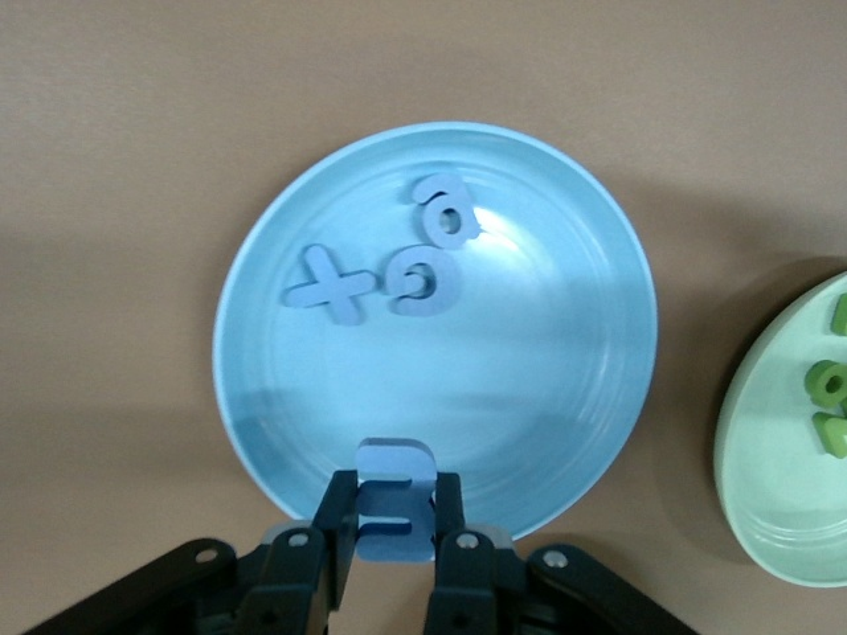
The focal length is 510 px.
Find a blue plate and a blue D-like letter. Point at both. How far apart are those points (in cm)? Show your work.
Blue plate: at (512, 364), depth: about 25.2 cm
Blue D-like letter: at (451, 224), depth: about 23.0 cm
Difference across the image: about 7.2 cm
Depth difference = 25.2 - 23.0 = 2.2 cm
Straight-line distance = sqrt(difference across the image^2 + depth difference^2) = sqrt(7.2^2 + 2.2^2) = 7.5 cm
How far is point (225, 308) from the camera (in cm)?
19.7
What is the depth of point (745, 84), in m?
0.249
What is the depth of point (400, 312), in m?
0.229
